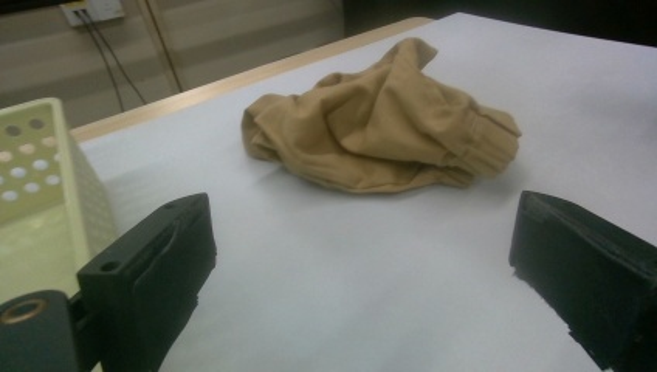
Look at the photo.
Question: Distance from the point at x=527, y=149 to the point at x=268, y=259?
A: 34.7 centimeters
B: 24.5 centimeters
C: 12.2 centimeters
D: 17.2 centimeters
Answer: B: 24.5 centimeters

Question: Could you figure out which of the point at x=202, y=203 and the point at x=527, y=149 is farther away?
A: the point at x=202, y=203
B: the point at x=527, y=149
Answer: B: the point at x=527, y=149

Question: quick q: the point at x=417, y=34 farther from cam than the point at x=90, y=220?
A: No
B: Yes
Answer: B: Yes

